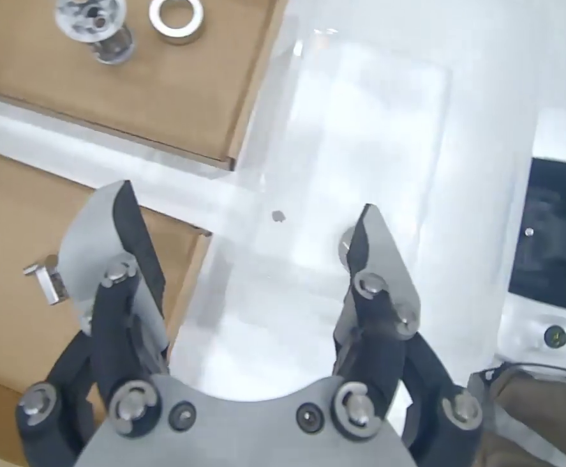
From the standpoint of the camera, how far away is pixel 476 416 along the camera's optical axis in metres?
0.078

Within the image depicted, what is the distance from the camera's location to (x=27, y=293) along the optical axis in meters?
0.256

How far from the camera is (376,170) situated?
32.9 centimetres

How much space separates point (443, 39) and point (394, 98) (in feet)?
0.298

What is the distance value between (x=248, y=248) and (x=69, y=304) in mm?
181

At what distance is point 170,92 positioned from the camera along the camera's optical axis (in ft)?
0.919

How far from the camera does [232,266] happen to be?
0.298 metres

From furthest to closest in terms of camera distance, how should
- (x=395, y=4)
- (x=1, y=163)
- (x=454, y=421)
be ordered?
(x=395, y=4) > (x=1, y=163) > (x=454, y=421)

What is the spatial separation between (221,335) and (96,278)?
0.230 meters

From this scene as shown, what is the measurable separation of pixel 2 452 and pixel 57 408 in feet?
0.756

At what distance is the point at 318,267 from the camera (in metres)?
0.317

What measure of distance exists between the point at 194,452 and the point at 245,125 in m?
0.203

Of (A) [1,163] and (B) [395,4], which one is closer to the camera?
(A) [1,163]

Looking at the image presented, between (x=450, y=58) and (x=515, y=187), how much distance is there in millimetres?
158

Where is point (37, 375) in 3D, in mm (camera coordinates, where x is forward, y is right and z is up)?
(261, -232, -139)

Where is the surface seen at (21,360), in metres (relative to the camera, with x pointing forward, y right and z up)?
(0.257, -0.247, -0.125)

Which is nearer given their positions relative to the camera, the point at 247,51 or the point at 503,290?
the point at 247,51

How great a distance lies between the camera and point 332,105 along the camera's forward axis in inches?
12.38

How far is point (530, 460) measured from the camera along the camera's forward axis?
826 mm

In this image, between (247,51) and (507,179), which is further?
(507,179)

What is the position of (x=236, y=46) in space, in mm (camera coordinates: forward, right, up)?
(289, -45, 188)

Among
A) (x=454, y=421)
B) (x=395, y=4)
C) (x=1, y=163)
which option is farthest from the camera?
(x=395, y=4)

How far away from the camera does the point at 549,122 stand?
1.235 feet
